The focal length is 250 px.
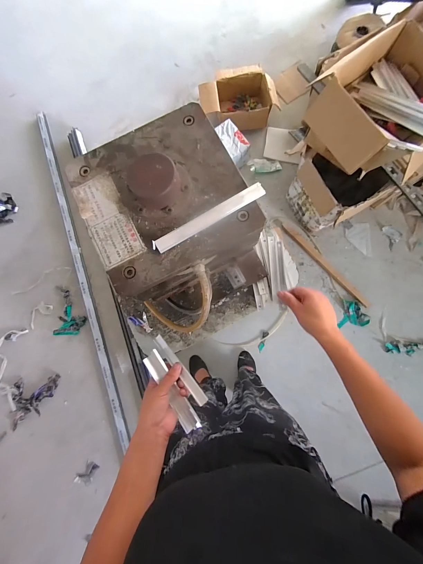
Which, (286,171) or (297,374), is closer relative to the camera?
(297,374)

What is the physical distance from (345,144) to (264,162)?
0.683m

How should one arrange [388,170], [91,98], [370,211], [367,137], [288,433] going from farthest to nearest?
[91,98] > [370,211] > [388,170] > [367,137] > [288,433]

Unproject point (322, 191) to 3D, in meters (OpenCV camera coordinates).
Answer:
(0.547, -0.450, 1.224)

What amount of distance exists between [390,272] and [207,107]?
4.947 ft

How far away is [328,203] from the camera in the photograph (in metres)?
1.225

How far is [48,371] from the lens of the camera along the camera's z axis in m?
1.436

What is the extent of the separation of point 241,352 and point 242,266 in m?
0.932

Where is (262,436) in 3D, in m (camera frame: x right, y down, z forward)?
(0.096, 0.293, 0.470)

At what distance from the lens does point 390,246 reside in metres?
1.492

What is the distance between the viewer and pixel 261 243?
59.6cm

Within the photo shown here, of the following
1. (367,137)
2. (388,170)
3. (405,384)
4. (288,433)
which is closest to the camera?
(288,433)

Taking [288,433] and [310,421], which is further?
[310,421]

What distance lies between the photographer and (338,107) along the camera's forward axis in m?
0.926

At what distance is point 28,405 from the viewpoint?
1418 millimetres

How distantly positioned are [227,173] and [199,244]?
0.112 metres

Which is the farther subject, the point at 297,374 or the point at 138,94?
the point at 138,94

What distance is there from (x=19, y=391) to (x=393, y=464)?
1805 mm

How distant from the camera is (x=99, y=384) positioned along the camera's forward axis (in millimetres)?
1409

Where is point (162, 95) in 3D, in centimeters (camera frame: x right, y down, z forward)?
(-33.9, -128.9, 171.0)

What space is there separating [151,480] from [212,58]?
7.745 ft

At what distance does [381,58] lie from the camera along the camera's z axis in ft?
3.205

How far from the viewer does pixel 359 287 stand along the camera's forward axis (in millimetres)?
1510
